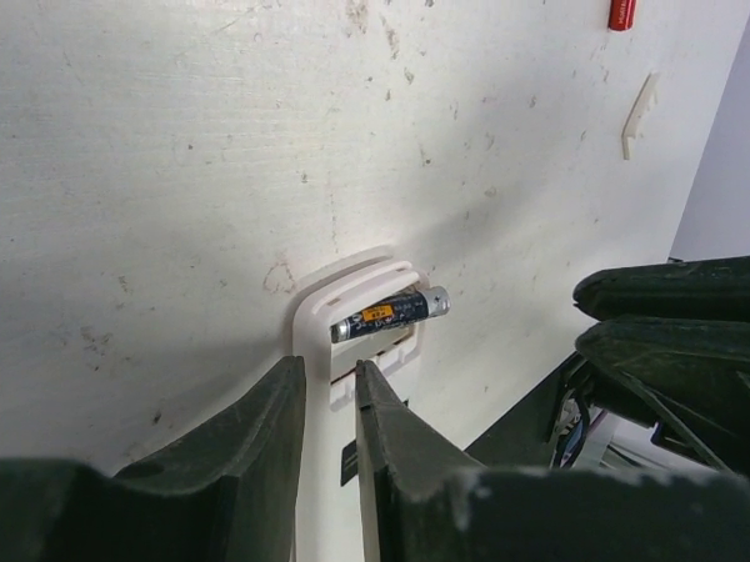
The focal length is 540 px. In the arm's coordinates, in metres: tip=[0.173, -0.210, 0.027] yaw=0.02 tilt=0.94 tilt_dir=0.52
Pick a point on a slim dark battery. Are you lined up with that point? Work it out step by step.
Slim dark battery: pixel (404, 309)
Where the gripper would land if lowered straight down: (318, 362)
Error right in the picture ≈ 0.033 m
Error up in the picture ≈ 0.004 m
Picture right, in the arm's axes = (cos(yaw), sin(yaw)) = (cos(0.02), sin(0.02)) = (1.000, 0.020)
Picture up, in the arm's axes = (-sin(yaw), cos(yaw)) = (-0.020, 1.000)
Move = error right × picture right + error up × picture up = 0.033 × (1.000, 0.020) + 0.004 × (-0.020, 1.000) = (0.033, 0.005) m
Goal = tip + move = (0.173, -0.210) + (0.033, 0.005) = (0.206, -0.205) m
Distance to move = √(0.033² + 0.005²) = 0.033 m
Lined up (within 0.02 m)? 0.033 ≥ 0.02, so no
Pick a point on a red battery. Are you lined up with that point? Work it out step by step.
Red battery: pixel (621, 25)
Where the gripper would land if lowered straight down: (318, 362)
Error right in the picture ≈ 0.230 m
Error up in the picture ≈ 0.083 m
Picture right, in the arm's axes = (cos(yaw), sin(yaw)) = (cos(0.02), sin(0.02)) = (1.000, 0.020)
Picture up, in the arm's axes = (-sin(yaw), cos(yaw)) = (-0.020, 1.000)
Move = error right × picture right + error up × picture up = 0.230 × (1.000, 0.020) + 0.083 × (-0.020, 1.000) = (0.228, 0.088) m
Goal = tip + move = (0.173, -0.210) + (0.228, 0.088) = (0.401, -0.122) m
Distance to move = √(0.228² + 0.088²) = 0.244 m
Lined up (within 0.02 m)? 0.244 ≥ 0.02, so no
